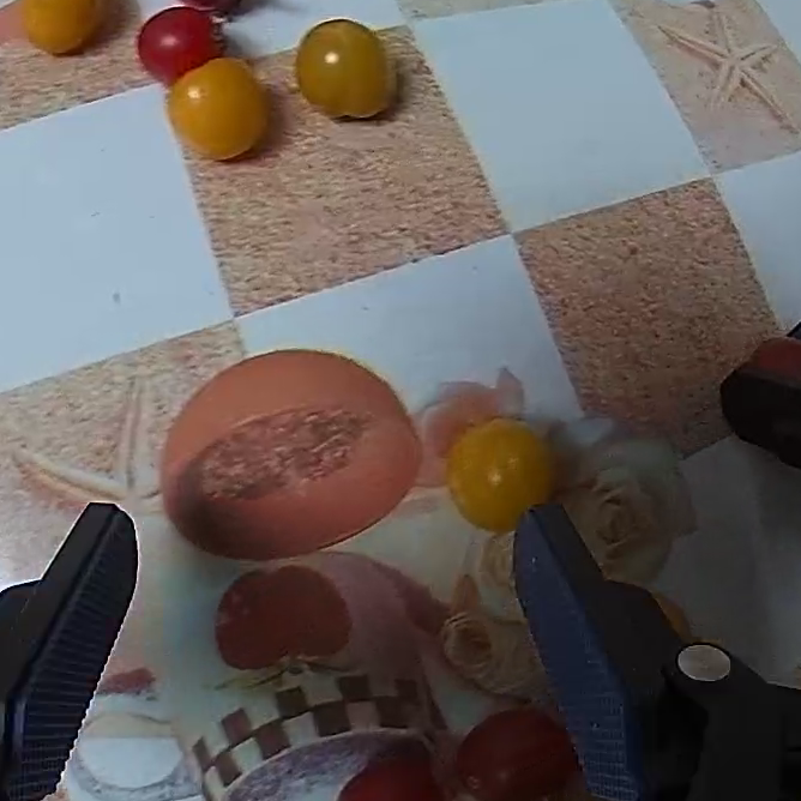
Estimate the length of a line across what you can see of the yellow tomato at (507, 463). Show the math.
Physical span ≈ 2.2 cm
Edges: (455, 506), (541, 437)
Apparent span = √((541 − 455)² + (506 − 437)²) = 110 px
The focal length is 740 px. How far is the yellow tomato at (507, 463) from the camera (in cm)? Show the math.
Depth = focal length × physical span / apparent span = 740 × 2.2 / 110 = 14.8 cm
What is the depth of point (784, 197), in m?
0.181
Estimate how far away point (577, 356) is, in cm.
16.0
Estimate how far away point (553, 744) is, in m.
0.120
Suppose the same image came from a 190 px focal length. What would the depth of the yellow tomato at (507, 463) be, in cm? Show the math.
Depth = focal length × physical span / apparent span = 190 × 2.2 / 110 = 3.8 cm
